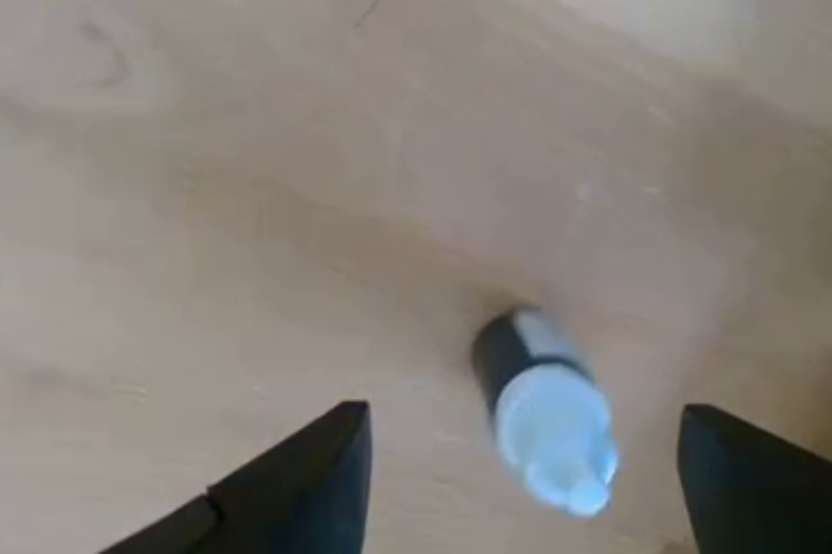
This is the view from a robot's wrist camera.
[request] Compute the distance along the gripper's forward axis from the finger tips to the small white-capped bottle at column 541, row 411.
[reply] Estimated 5 millimeters.
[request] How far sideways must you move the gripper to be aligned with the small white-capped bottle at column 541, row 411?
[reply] About 1 millimeter to the right, I think.
